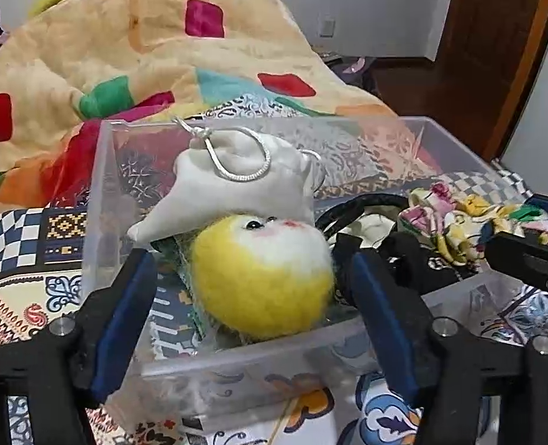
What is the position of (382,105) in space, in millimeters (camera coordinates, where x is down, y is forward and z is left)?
(-190, 565, -184)

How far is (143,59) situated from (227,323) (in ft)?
1.933

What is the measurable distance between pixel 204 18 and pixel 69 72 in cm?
29.4

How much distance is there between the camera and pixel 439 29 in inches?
75.79

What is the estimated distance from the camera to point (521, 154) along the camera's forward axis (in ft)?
3.782

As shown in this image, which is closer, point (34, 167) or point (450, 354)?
point (450, 354)

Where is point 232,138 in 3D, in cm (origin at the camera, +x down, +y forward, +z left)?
(-4.3, 18.0, 2.1)

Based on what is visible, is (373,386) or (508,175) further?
(508,175)

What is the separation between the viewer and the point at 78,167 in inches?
15.33

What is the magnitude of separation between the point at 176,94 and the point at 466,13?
2.062 m

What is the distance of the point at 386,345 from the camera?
0.086 m

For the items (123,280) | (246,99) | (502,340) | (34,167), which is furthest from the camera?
(34,167)

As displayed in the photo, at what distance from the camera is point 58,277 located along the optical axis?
20.0 cm

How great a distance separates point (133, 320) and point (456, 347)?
8.3 centimetres

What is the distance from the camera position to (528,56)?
0.948m

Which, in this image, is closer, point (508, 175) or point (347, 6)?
point (508, 175)

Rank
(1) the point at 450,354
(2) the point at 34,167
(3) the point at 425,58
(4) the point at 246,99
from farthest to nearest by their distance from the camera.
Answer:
(3) the point at 425,58, (2) the point at 34,167, (4) the point at 246,99, (1) the point at 450,354

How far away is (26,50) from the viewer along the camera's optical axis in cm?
53.2

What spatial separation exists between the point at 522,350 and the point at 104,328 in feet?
0.336

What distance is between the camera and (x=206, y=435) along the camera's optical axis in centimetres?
15.1

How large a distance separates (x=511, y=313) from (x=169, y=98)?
1.591 ft

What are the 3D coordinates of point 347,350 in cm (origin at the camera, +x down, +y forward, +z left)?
(5.1, 13.6, -2.9)

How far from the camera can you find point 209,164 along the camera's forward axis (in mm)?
181
